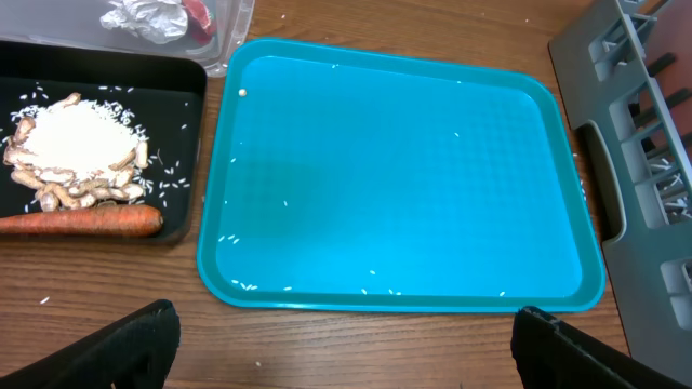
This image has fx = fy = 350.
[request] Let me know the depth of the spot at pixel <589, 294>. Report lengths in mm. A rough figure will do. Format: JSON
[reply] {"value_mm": 363}
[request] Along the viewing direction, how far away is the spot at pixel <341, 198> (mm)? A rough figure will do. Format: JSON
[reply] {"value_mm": 363}
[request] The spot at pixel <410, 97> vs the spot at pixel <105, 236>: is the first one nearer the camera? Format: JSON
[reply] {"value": false}
